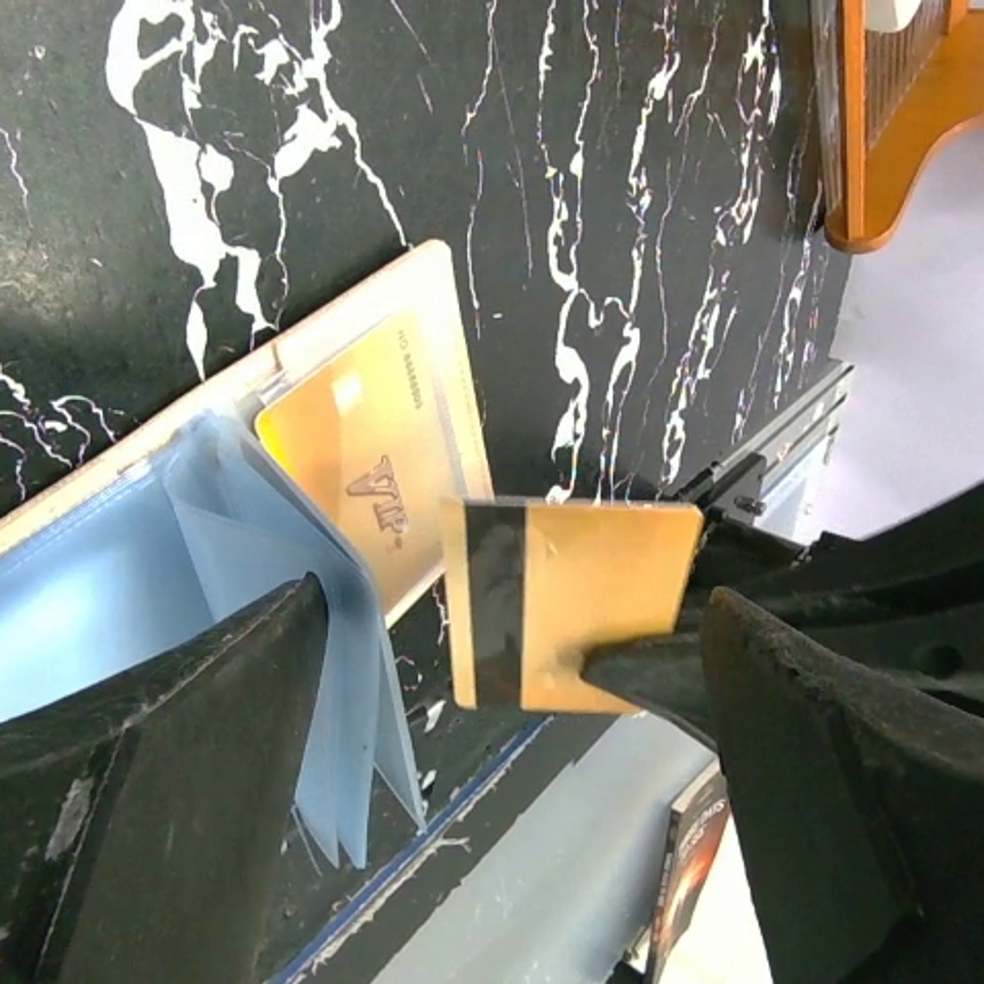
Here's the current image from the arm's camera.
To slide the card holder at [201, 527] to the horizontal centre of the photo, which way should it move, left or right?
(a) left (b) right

b

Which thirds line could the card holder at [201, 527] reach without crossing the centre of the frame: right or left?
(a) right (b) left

b

